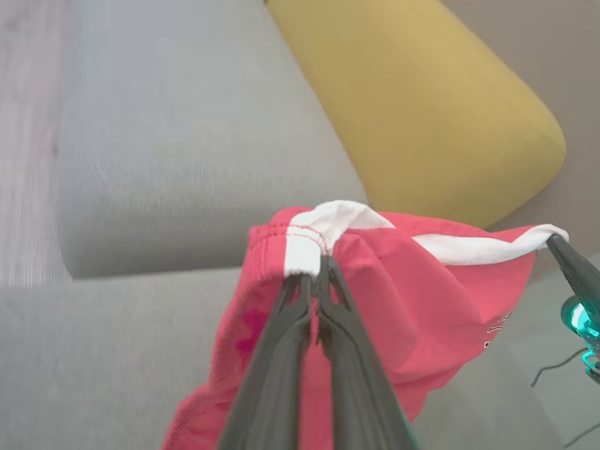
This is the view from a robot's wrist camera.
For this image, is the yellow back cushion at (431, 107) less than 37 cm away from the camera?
no

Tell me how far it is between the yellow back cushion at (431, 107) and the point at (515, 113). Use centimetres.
A straight line from the yellow back cushion at (431, 107) to the point at (515, 113) would be 15.8 cm long.

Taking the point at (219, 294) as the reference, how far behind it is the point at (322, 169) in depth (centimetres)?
The offset in depth of the point at (322, 169) relative to the point at (219, 294) is 29.9 cm.

